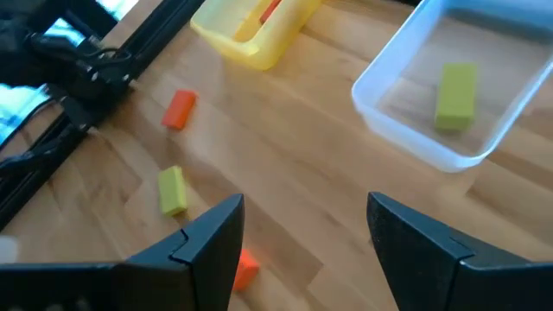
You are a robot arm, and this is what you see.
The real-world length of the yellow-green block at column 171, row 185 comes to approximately 64 millimetres.
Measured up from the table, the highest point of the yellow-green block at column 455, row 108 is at 32 millimetres.
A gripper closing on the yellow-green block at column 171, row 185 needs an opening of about 33 millimetres.
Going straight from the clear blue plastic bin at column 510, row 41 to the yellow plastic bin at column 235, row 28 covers 365 millimetres.
